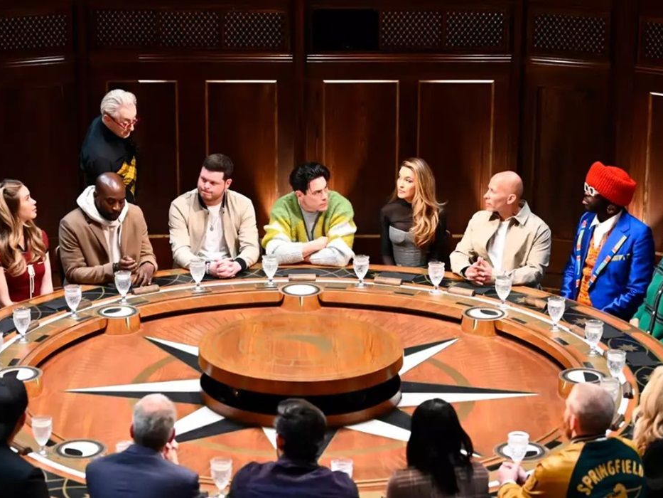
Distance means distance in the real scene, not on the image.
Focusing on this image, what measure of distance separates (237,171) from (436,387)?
397 cm

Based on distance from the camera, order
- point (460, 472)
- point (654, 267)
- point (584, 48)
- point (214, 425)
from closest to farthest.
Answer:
point (460, 472) < point (214, 425) < point (654, 267) < point (584, 48)

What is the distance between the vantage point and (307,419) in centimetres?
415

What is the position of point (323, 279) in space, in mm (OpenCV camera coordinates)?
(-40, 153, 6703)

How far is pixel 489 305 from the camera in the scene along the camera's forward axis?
634 centimetres

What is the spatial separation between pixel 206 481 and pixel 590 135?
5080 millimetres

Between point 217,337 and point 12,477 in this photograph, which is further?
point 217,337

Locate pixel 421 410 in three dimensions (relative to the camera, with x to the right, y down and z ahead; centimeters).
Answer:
(28, 50, 414)

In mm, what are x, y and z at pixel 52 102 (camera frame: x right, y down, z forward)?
(-1865, -975, 8849)

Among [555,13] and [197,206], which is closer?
[197,206]

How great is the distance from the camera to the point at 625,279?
7069mm

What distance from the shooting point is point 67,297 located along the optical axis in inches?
235

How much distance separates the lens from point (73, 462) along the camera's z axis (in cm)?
463

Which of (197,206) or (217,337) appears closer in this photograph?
(217,337)

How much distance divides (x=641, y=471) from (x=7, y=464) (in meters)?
2.04

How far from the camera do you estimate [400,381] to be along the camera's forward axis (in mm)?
5606

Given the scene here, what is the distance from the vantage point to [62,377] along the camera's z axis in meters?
5.62

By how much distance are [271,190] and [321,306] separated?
9.43 ft

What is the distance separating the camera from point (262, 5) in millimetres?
8929

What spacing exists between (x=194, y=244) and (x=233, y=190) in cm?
184

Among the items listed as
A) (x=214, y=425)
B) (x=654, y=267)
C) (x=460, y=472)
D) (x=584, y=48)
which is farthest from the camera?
(x=584, y=48)

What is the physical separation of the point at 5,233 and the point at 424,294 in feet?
7.20

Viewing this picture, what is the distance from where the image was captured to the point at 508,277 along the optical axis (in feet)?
20.2
